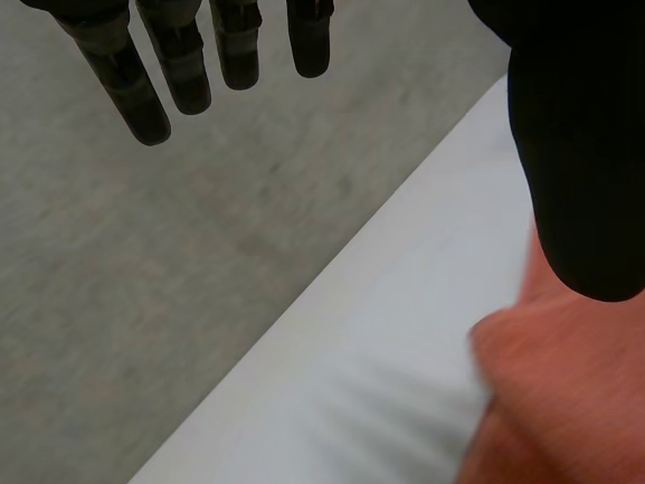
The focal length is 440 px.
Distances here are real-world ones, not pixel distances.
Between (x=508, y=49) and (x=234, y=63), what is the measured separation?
2.906 feet

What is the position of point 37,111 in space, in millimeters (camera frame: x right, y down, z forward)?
(-353, -162, 539)

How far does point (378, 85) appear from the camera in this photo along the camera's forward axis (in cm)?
74.8

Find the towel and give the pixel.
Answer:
(579, 417)

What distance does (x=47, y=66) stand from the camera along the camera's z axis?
0.546 m

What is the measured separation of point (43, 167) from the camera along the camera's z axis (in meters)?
0.540

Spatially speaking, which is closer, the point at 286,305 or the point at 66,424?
the point at 66,424

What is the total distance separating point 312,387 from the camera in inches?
16.74

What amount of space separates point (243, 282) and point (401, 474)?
416 millimetres

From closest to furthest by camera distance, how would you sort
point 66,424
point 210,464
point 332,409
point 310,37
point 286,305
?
point 310,37 < point 332,409 < point 210,464 < point 66,424 < point 286,305

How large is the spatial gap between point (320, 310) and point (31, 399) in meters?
0.364

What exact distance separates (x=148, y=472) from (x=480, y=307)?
18.15 inches

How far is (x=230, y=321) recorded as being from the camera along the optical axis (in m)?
0.631

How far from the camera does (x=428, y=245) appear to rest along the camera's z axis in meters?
0.491

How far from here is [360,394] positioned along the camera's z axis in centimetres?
36.0

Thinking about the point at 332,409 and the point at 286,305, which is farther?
the point at 286,305

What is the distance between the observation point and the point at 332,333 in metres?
0.484

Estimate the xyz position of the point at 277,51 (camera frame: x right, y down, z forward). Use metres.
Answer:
(-0.069, -0.293, 0.673)
